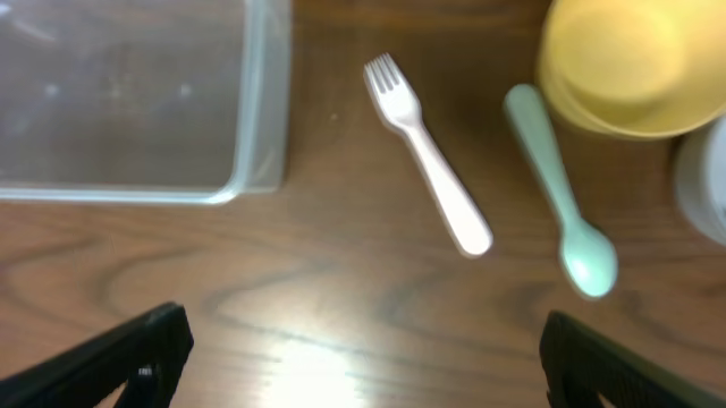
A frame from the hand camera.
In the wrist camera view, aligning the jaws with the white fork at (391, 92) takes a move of 2 cm to the right and 3 cm up.
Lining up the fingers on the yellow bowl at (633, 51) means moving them 19 cm to the right and 6 cm up.
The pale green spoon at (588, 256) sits 23 cm from the gripper's fingertips.
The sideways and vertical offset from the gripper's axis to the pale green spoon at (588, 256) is 16 cm to the right and 7 cm down.
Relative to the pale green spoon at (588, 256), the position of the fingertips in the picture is lower.
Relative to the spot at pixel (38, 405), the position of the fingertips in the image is higher.
